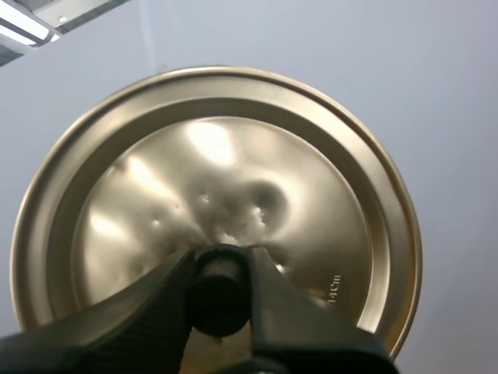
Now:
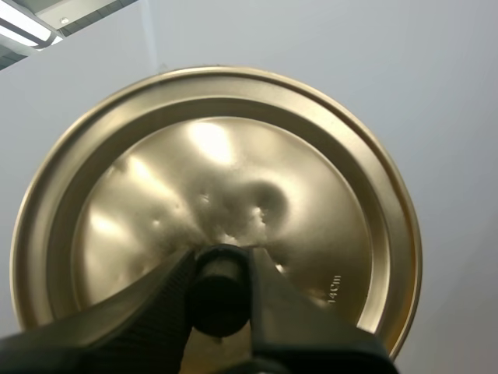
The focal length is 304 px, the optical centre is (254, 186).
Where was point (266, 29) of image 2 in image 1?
[264, 28]
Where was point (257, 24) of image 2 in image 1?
[255, 23]
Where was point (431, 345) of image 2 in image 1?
[431, 344]
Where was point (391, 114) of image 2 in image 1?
[390, 113]
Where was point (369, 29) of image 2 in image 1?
[368, 28]
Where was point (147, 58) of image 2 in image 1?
[144, 58]
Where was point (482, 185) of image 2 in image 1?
[481, 183]
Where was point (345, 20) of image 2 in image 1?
[344, 19]
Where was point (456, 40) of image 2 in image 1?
[455, 38]
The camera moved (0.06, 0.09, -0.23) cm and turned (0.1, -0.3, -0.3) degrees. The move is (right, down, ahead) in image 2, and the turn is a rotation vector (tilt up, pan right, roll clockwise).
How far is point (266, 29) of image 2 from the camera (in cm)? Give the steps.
In image 1: (264, 28)
Lens distortion: small
Without the rotation = (264, 28) rotated by (-0.1, 0.3, 0.3) degrees = (266, 29)
Disparity in x = 266 − 266 = 0 px, too small to triangulate
Estimated depth ≈ 36.7 cm
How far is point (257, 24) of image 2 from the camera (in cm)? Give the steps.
In image 1: (255, 23)
Lens distortion: small
Without the rotation = (255, 23) rotated by (-0.1, 0.3, 0.3) degrees = (257, 24)
Disparity in x = 257 − 257 = 0 px, too small to triangulate
Estimated depth ≈ 36.7 cm
